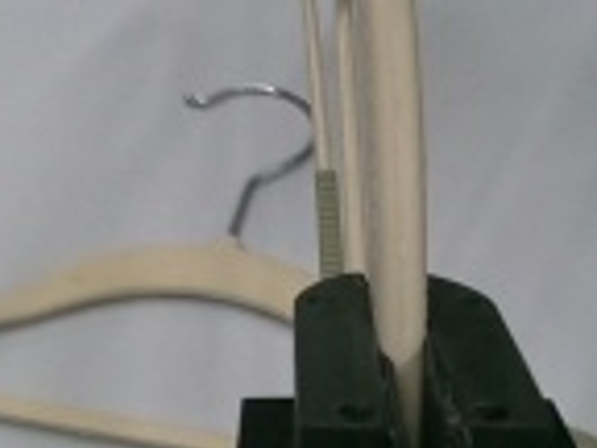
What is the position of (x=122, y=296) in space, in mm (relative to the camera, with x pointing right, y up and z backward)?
(-54, -22, -273)

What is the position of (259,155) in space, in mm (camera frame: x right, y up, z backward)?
(-14, 23, -319)

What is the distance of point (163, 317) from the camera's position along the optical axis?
10.63 inches

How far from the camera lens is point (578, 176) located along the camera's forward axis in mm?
313

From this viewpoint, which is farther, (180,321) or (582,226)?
(582,226)

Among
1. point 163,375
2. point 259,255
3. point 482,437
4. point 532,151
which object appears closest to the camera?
point 482,437

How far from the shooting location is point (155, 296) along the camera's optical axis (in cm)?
27.5

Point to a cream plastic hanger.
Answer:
(391,114)

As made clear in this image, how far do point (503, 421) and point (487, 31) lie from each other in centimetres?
31.4

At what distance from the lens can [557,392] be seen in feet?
0.831

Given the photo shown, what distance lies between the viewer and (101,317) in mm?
270

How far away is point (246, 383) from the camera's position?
10.00 inches

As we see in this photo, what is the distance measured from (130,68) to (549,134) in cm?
15.9

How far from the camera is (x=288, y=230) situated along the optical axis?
0.967 ft

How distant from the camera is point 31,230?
0.294 m

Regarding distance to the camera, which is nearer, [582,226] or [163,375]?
[163,375]

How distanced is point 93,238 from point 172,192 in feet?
0.103

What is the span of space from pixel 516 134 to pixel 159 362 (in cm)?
15.5
